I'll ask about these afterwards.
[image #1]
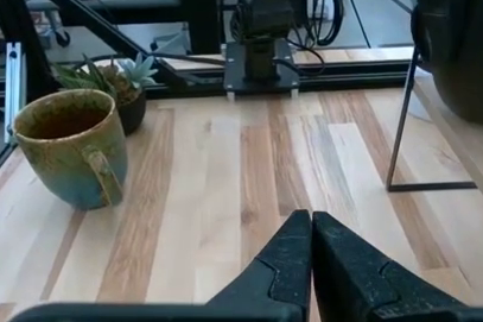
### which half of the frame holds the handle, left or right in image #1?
left

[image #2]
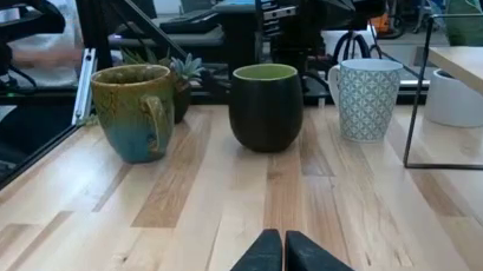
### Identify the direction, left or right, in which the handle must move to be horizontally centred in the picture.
left

